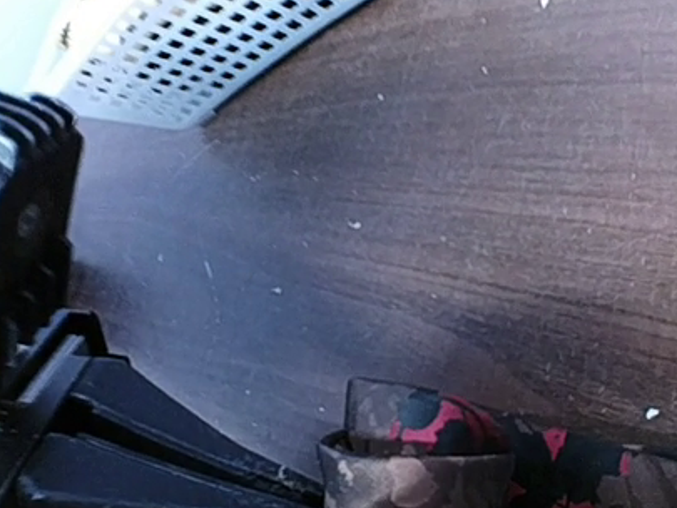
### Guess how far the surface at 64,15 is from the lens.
Somewhere near 11.1 inches.

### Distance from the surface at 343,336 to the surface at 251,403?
Around 2.2 inches.

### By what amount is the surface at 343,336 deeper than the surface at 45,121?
4.2 inches farther.

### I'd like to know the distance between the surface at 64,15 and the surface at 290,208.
approx 7.2 inches

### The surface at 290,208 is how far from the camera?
I'd estimate 10.0 inches.

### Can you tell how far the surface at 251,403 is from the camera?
Somewhere near 9.1 inches.

